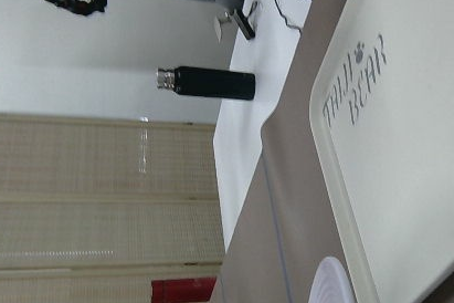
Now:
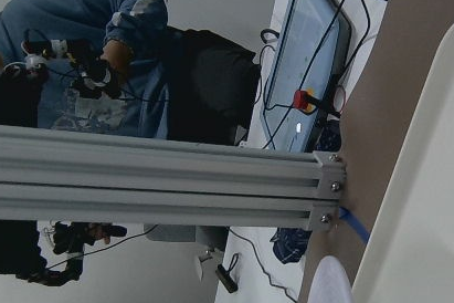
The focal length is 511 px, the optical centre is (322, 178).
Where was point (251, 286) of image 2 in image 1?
[268, 33]
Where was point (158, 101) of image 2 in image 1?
out of view
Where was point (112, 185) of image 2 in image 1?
out of view
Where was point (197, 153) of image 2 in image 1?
out of view
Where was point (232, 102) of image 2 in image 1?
out of view
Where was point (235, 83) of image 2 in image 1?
out of view
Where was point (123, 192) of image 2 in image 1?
out of view
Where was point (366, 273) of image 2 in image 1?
out of view
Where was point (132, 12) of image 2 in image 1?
out of view
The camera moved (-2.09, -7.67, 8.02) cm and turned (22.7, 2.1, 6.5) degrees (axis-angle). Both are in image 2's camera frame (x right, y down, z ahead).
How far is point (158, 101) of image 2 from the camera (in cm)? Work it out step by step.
Same point in image 1: out of view, so can't triangulate
Depth by eye: about 145.6 cm
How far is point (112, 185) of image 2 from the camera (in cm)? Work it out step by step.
Same point in image 1: out of view, so can't triangulate
Depth by eye: about 38.9 cm
